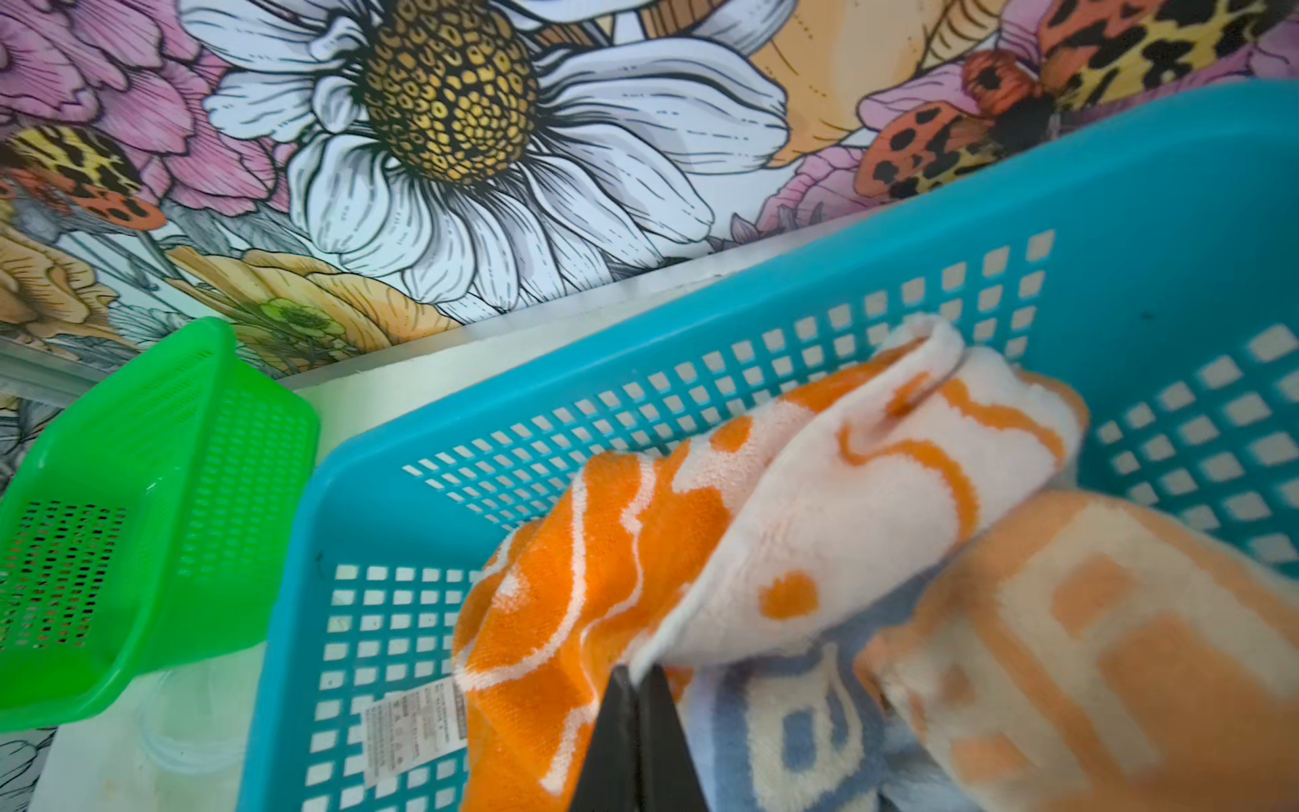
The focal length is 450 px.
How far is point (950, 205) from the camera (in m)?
0.122
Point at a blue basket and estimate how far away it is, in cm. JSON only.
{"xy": [1107, 258], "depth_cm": 12.4}
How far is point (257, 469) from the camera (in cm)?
34.8
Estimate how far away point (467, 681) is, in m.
0.179
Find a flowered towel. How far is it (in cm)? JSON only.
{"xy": [854, 517], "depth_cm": 11.4}
